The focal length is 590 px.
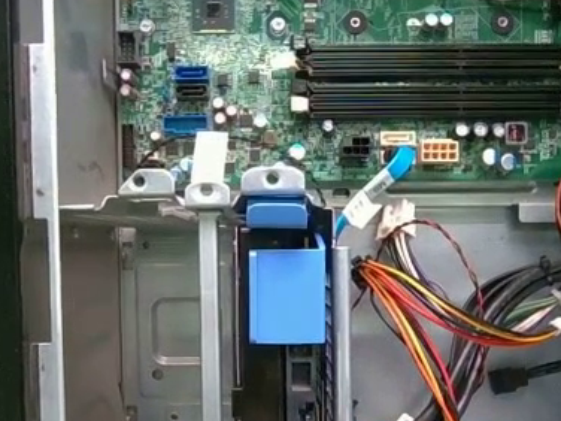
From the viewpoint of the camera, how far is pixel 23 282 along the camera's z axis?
0.481ft

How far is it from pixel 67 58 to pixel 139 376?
16.5cm

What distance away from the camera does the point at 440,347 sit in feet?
0.931

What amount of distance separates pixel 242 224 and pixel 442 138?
171 mm

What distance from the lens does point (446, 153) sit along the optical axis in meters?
0.295

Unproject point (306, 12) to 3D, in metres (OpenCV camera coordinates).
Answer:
(0.013, -0.099, 0.308)

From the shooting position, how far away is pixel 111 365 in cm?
28.3

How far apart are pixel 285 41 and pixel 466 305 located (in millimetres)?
158

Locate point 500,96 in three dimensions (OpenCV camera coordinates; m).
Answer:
(0.110, -0.057, 0.301)

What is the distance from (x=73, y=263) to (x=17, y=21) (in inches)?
4.33

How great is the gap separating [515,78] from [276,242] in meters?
0.198

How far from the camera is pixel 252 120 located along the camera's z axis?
0.303m

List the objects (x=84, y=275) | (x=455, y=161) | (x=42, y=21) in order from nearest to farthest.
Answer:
(x=42, y=21)
(x=84, y=275)
(x=455, y=161)

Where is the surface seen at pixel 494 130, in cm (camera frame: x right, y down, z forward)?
(10.6, -3.9, 29.6)

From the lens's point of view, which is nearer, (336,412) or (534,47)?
(336,412)

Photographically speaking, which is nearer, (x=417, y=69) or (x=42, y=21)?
(x=42, y=21)

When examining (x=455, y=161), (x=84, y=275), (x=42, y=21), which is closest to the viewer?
(x=42, y=21)

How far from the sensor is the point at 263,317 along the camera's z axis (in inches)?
6.31

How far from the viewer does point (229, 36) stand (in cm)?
30.8

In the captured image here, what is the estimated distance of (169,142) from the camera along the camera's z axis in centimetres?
30.1

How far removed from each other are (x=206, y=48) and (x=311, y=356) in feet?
0.635

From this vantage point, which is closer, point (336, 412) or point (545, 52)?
point (336, 412)

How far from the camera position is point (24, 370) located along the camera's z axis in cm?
14.4
